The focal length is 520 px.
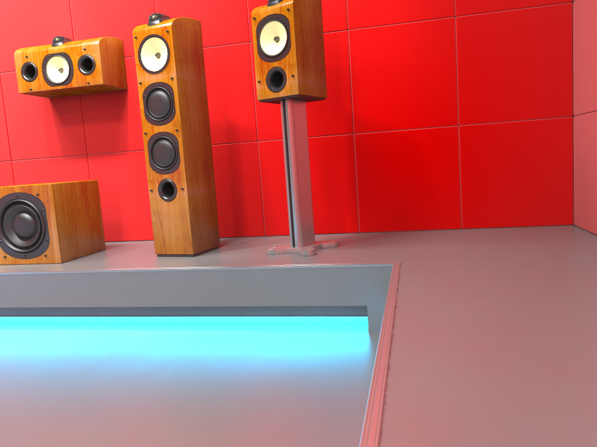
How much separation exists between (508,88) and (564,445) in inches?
81.0

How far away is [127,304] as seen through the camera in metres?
2.07

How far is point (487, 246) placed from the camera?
2033mm

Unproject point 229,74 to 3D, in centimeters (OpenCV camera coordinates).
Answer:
(-36, -77, 267)

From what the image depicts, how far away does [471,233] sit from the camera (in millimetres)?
2370

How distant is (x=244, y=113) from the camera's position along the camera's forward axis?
2677 millimetres

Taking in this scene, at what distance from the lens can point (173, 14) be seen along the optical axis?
269 centimetres

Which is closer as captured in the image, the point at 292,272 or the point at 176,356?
the point at 176,356

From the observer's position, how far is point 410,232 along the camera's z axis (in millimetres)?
2533

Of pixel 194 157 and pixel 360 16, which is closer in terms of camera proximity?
pixel 194 157

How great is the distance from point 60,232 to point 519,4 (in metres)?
2.31

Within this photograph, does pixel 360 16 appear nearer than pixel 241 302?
No

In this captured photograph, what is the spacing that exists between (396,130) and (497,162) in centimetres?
50

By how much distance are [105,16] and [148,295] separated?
64.5 inches

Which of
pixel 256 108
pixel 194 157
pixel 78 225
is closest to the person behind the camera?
pixel 194 157

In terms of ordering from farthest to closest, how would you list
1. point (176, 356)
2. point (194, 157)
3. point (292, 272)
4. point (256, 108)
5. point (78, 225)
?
point (256, 108), point (78, 225), point (194, 157), point (292, 272), point (176, 356)

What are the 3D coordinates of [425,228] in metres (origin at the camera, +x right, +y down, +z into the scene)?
(0.63, 0.02, 2.56)

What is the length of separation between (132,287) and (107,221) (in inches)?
39.6

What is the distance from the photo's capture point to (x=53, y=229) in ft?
7.56

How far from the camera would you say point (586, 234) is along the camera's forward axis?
7.02 ft

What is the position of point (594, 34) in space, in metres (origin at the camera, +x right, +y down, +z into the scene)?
(1.17, -0.74, 2.03)

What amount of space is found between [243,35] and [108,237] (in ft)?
4.42

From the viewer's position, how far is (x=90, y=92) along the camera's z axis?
280 centimetres
